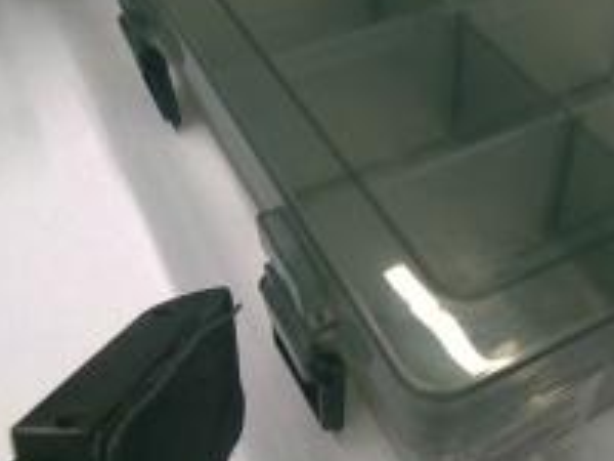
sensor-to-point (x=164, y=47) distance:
0.195 metres
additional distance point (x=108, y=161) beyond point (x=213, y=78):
0.059 metres
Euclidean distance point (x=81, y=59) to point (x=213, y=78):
0.117 metres
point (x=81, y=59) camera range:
0.252 metres
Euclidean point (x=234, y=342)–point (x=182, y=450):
0.018 metres
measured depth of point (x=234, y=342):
0.092 metres
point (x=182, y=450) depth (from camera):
0.078 metres
